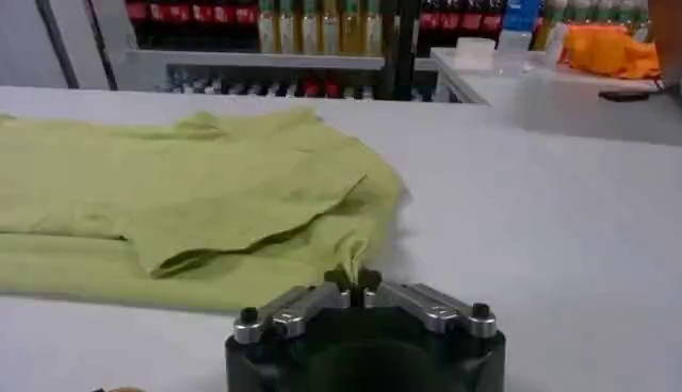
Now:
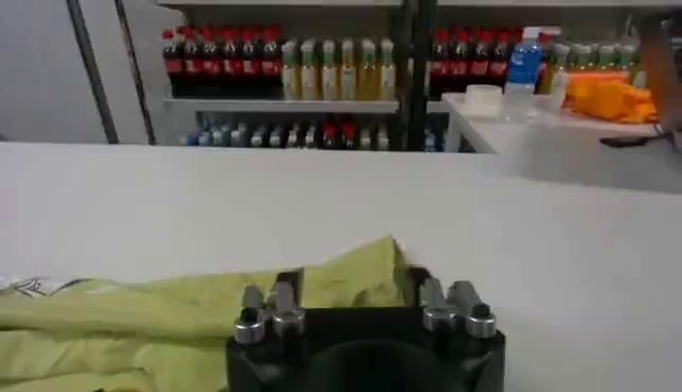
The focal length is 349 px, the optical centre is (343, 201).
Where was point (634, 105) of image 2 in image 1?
[635, 60]
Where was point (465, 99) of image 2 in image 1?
[455, 53]
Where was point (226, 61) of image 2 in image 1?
[196, 7]
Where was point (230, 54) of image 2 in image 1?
[201, 0]
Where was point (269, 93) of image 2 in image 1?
[245, 45]
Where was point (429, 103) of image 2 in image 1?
[417, 60]
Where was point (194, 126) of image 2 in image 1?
[164, 82]
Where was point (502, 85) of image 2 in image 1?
[496, 38]
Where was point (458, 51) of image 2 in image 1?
[450, 2]
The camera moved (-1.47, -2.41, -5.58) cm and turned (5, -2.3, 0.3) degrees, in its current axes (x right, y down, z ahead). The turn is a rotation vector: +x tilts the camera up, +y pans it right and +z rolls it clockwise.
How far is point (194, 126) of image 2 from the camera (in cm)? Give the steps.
In image 1: (164, 82)
Lens distortion: small
Without the rotation = (164, 82) rotated by (-5, 2.3, -0.3) degrees = (185, 118)
Disparity in x = 185 − 194 = -9 px, too small to triangulate
Depth ≈ 151.0 cm
